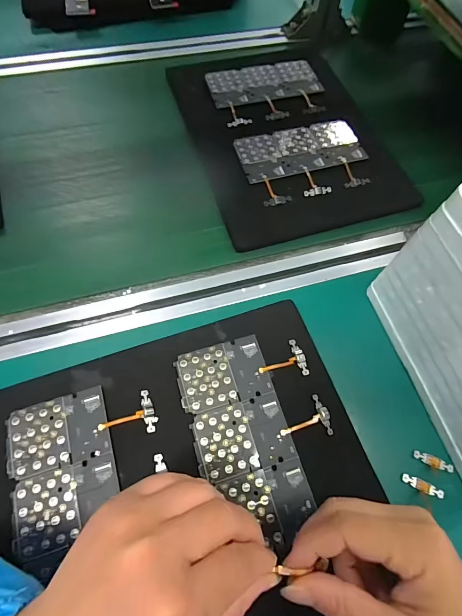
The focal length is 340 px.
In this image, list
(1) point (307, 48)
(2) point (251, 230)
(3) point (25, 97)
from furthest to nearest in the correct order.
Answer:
(1) point (307, 48)
(3) point (25, 97)
(2) point (251, 230)

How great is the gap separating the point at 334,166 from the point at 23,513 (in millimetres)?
486

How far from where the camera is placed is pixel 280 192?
1.387ft

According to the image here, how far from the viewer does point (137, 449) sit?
28.0 cm

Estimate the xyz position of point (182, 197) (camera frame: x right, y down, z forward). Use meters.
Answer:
(-0.062, -0.139, 0.432)

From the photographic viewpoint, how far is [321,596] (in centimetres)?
18.1

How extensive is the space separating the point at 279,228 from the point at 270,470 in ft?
0.86

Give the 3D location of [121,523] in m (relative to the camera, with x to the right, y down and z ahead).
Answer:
(-0.049, 0.096, 0.153)

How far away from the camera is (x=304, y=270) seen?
15.36 inches

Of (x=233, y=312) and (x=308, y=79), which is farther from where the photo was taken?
(x=308, y=79)

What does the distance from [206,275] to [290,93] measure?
0.32 meters

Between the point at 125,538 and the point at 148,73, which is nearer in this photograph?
the point at 125,538

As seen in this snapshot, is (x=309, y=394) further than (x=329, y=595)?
Yes

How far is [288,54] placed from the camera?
55.0 centimetres

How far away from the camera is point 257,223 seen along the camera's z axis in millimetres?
409

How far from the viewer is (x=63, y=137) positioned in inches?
18.40

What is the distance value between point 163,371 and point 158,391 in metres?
0.02

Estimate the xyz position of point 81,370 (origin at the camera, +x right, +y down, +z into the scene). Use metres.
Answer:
(-0.135, 0.056, 0.308)

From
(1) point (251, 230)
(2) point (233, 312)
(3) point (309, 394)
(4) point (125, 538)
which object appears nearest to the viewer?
(4) point (125, 538)

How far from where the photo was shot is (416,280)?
0.968ft

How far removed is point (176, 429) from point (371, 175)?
38.7 centimetres

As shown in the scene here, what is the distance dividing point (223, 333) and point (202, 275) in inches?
3.43

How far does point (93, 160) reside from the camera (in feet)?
1.49
